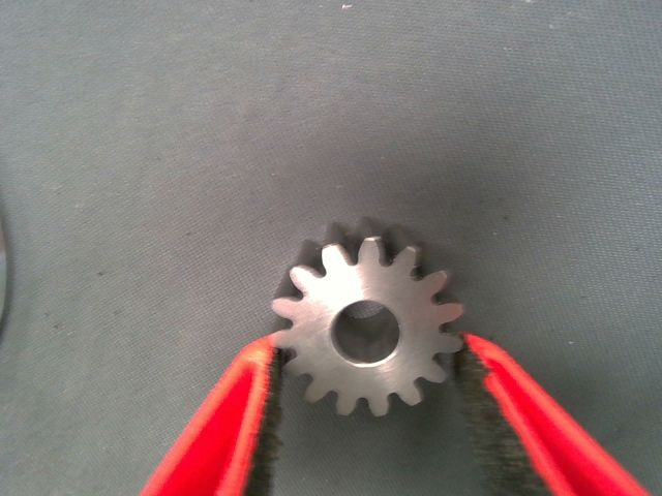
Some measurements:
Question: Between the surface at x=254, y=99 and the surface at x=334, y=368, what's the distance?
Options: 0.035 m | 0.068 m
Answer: 0.068 m

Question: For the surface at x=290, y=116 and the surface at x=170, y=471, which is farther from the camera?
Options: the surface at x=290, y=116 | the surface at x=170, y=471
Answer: the surface at x=290, y=116

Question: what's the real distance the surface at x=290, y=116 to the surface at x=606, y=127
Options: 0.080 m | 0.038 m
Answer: 0.080 m

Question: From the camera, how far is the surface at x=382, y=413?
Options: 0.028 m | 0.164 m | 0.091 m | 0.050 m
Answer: 0.091 m

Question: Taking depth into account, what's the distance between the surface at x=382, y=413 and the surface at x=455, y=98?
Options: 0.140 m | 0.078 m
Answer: 0.078 m

